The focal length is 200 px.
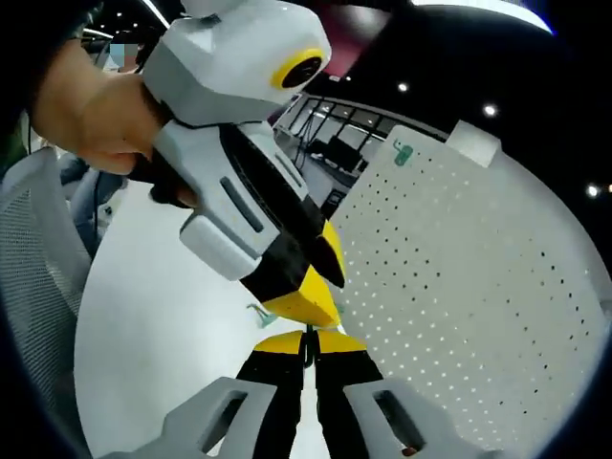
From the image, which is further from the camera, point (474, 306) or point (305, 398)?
point (305, 398)

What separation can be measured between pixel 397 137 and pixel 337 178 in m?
1.98

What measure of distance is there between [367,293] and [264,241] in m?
0.29

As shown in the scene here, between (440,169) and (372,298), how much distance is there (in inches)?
9.42

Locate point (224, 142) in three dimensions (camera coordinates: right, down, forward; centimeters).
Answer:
(-3.9, -4.4, 8.0)

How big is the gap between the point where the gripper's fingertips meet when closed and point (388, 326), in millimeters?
208

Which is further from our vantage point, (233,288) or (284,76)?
(233,288)

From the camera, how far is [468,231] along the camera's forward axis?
212 mm

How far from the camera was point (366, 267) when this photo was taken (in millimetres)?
339

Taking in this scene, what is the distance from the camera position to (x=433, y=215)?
259 millimetres

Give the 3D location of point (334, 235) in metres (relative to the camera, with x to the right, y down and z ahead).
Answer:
(0.018, -0.001, 0.142)

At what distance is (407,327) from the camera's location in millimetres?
254

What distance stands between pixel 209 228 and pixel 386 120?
4848 millimetres

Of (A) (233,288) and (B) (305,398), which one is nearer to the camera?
(B) (305,398)

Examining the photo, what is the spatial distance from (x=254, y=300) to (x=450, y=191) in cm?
34.7

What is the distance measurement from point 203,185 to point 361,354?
9.1 centimetres

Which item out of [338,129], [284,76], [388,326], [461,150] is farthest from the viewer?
[338,129]

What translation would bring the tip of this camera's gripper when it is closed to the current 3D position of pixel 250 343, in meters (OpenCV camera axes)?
(-0.092, 0.090, 0.110)

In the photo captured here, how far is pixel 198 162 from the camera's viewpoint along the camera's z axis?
0.06 m

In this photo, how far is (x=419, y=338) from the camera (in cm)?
23.3

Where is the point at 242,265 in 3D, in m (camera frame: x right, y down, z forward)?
(-0.025, 0.011, 0.074)

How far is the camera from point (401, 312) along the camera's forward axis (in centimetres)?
26.9

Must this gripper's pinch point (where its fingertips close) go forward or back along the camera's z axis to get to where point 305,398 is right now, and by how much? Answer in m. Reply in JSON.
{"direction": "forward", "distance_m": 0.078}

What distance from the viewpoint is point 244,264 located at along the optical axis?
0.241ft

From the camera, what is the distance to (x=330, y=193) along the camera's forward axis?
7.003 feet

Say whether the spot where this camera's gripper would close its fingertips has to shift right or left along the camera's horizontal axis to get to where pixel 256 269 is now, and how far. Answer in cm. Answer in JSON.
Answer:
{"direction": "left", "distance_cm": 3.4}

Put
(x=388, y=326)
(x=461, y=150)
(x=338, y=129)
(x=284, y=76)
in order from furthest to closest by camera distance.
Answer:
(x=338, y=129), (x=461, y=150), (x=388, y=326), (x=284, y=76)
